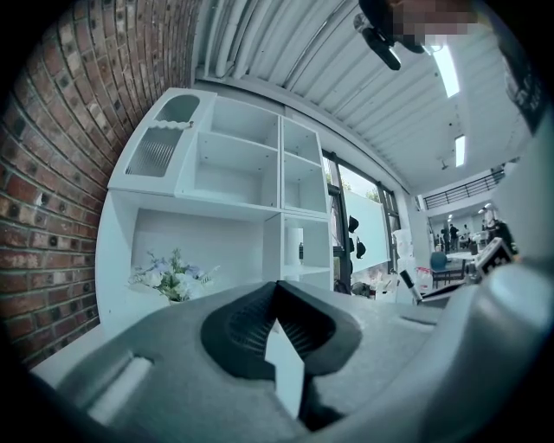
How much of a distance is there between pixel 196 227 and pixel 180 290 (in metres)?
0.48

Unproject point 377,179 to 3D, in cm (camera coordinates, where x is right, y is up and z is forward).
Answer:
(241.7, 92.4, 260.2)

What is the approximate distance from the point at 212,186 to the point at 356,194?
220.2cm

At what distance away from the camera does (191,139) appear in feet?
1.39

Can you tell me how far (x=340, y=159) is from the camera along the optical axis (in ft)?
6.70

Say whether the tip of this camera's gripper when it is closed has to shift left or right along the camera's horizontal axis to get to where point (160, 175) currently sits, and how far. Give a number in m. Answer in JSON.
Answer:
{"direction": "left", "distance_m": 0.414}

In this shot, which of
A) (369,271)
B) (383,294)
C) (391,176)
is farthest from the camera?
(391,176)

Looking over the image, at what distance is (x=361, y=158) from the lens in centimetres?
199.2

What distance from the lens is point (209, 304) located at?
0.07 m

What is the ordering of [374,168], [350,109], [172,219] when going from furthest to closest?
[374,168] > [350,109] > [172,219]

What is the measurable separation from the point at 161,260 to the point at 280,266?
15.28 inches

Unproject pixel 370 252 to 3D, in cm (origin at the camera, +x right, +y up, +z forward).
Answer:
(163.9, -59.3, 194.9)

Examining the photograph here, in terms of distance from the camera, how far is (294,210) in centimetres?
56.9

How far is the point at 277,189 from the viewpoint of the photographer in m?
0.56

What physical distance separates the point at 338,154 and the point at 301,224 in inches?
75.16

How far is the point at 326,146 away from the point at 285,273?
79.07 inches

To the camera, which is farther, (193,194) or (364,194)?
(364,194)

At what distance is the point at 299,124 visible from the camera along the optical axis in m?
0.74

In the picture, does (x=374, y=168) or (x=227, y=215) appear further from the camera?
(x=374, y=168)

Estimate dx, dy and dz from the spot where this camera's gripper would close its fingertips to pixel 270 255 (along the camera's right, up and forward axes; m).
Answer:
(-0.035, -0.118, 0.474)

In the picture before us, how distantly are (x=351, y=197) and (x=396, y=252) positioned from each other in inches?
80.95

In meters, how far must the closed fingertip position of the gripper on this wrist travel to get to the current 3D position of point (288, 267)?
0.57

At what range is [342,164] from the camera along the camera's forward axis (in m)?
2.04

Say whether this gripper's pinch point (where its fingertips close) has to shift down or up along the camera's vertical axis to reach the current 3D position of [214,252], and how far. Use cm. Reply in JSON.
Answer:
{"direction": "down", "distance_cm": 13.3}

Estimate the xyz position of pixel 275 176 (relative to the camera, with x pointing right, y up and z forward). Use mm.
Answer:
(-3, 196, 591)

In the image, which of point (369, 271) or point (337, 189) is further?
point (369, 271)

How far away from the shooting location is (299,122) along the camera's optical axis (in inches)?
55.70
